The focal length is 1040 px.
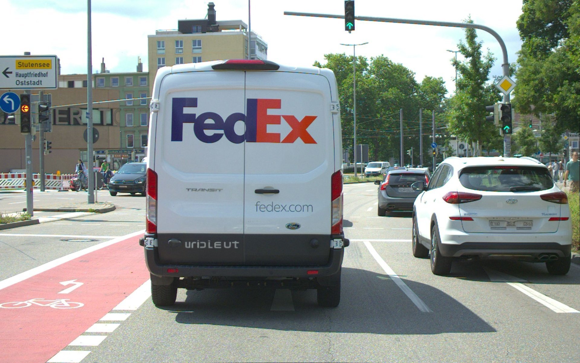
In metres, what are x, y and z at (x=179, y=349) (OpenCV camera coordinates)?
(-0.90, 1.42, 8.61)

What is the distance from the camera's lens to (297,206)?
9801 mm

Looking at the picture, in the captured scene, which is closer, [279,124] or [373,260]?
[279,124]

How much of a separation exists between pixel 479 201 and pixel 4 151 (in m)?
67.2

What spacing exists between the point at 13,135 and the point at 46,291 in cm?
6689

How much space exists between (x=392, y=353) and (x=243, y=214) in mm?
2120

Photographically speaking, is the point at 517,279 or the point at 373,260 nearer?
the point at 517,279

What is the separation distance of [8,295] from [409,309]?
180 inches

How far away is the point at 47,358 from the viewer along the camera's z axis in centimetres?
813

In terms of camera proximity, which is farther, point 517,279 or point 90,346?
point 517,279

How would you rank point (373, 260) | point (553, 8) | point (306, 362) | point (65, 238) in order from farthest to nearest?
point (553, 8) > point (65, 238) > point (373, 260) > point (306, 362)

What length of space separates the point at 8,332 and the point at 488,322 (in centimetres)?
461

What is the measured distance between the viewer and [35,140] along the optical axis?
255ft

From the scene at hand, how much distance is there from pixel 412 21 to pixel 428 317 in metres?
18.5

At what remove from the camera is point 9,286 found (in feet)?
41.6

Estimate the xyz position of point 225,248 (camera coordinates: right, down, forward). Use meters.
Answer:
(-0.60, 0.67, 9.87)

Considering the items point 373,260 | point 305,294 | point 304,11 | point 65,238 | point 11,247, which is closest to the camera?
point 305,294

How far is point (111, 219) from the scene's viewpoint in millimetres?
27907

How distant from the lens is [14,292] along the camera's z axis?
1207cm

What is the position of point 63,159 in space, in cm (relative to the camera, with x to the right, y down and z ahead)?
(-1719, -138, 7926)

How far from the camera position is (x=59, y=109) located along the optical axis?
64906 millimetres

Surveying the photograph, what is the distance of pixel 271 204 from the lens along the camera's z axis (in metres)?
9.95

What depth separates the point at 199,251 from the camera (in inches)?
387
